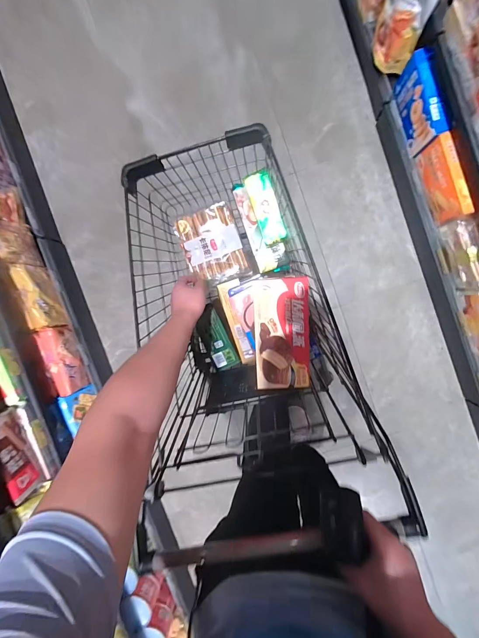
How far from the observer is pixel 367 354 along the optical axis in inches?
49.07

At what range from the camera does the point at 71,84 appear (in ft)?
4.006

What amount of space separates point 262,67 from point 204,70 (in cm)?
24.1

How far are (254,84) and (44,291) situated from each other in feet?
3.829

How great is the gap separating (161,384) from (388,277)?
1127mm

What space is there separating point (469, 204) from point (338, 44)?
802mm

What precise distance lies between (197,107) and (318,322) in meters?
1.092

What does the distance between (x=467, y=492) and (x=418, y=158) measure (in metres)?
1.370

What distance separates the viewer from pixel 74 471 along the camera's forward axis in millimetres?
276

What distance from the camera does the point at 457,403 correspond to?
1218mm

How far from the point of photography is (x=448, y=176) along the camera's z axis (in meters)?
0.925

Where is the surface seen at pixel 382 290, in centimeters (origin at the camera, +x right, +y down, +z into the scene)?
(59.6, -11.9, 123.7)

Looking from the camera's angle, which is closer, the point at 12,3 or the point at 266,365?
the point at 266,365

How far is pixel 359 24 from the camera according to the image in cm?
103.4

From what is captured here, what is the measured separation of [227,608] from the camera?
1.481 ft

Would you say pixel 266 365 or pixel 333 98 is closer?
pixel 266 365

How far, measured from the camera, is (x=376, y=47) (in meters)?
0.980

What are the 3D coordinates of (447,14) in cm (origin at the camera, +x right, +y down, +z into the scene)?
(53.5, -78.5, 76.5)

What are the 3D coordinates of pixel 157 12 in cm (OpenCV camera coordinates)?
(-32.8, -123.6, 119.5)

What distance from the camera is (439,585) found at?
1.279 meters

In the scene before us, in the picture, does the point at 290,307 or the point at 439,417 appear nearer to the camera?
the point at 290,307

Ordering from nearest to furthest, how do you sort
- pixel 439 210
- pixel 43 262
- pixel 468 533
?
pixel 439 210 → pixel 43 262 → pixel 468 533

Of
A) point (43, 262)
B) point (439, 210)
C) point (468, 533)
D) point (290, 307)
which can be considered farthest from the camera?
point (468, 533)
